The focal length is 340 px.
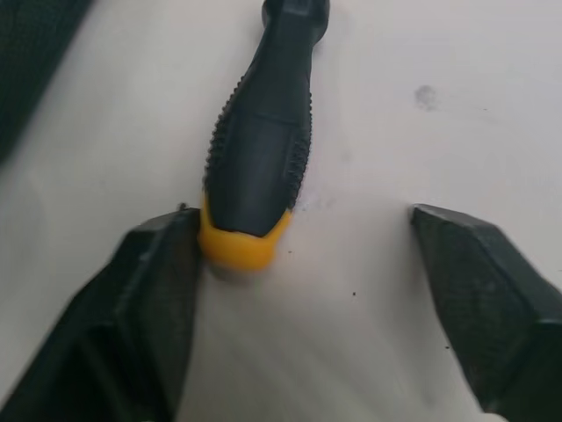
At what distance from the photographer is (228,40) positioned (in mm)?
115

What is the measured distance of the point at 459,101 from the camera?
4.48 inches

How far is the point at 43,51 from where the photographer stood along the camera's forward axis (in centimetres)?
10.6

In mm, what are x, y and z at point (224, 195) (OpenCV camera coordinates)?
(-14, -4, 83)

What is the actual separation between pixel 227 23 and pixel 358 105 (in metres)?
0.05

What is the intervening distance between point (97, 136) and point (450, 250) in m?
0.10

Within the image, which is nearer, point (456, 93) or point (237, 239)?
point (237, 239)

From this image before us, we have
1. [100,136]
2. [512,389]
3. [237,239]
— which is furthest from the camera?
[100,136]

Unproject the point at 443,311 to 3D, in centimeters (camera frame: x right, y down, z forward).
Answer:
(3.7, 2.3, 7.8)

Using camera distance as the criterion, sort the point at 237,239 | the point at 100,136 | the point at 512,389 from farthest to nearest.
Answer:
the point at 100,136 → the point at 237,239 → the point at 512,389

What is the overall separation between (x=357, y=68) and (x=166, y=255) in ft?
0.29

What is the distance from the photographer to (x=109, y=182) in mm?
99

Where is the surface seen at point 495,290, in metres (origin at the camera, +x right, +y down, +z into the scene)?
(0.040, 0.015, 0.063)

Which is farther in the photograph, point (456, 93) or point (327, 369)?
point (456, 93)

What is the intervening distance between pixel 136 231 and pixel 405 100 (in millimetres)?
92

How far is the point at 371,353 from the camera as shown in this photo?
8.9 centimetres

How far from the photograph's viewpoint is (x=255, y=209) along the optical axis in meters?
0.08

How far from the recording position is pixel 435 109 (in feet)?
0.37

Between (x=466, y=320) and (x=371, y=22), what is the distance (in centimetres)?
10.1

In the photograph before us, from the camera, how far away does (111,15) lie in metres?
0.12

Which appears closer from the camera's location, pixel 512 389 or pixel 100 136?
pixel 512 389

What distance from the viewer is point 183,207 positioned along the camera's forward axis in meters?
0.10
